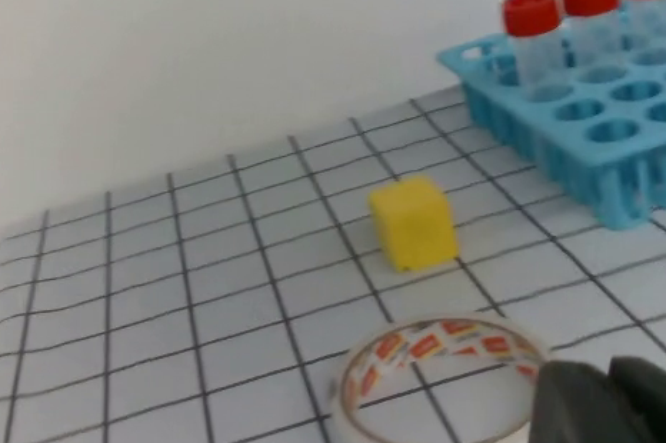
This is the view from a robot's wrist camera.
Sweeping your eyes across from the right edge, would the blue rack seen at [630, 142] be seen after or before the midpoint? Before.
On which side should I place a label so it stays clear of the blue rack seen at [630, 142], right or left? Left.
